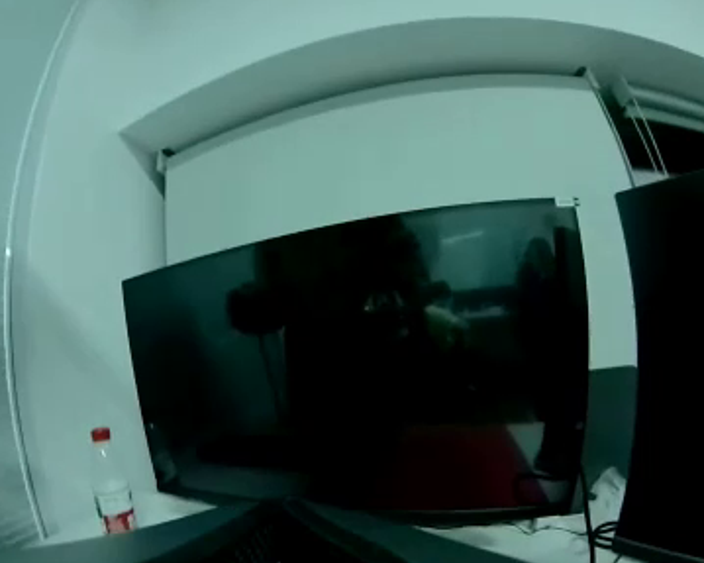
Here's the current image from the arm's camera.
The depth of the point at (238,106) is 75.8 cm.
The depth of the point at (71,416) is 39.7 cm.
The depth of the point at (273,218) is 72.3 cm.
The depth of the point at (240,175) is 76.2 cm.
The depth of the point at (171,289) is 36.5 cm.
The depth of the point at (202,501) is 32.5 cm.
